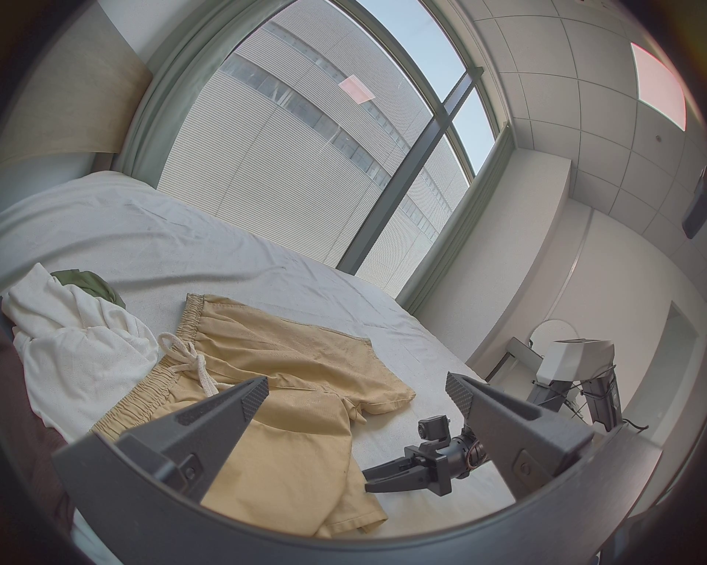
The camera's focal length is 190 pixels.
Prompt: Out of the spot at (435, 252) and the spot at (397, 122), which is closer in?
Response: The spot at (397, 122)

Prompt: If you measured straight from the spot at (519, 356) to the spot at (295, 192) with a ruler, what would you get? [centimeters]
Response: Roughly 267.9 cm

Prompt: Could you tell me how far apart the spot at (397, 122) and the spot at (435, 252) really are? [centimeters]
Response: Roughly 120.0 cm

